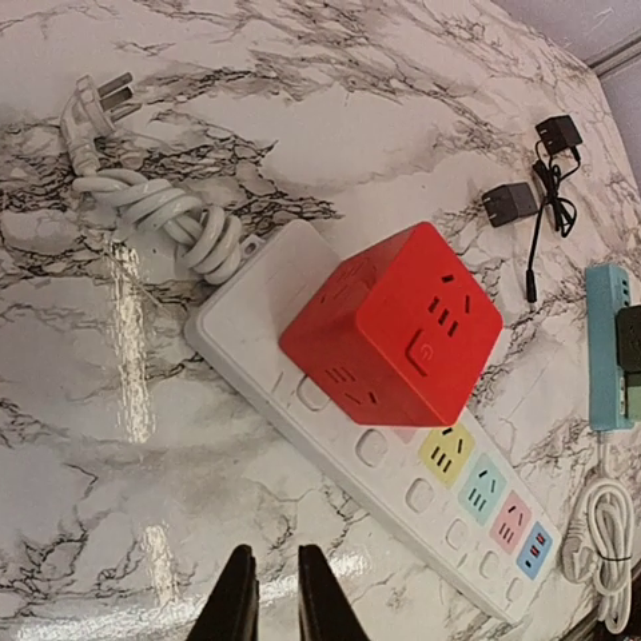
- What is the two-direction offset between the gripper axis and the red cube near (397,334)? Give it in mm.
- To center the red cube near (397,334) on the tool axis, the gripper moves 41 mm right and 23 mm up.
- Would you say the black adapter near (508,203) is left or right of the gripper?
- Going by the photo, right.
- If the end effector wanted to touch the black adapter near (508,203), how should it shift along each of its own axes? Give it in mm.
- Shift 172 mm right, 49 mm up and 246 mm forward.
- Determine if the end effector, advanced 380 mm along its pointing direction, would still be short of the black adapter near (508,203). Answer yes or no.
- No
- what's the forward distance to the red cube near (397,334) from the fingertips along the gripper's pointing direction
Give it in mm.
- It's 73 mm.
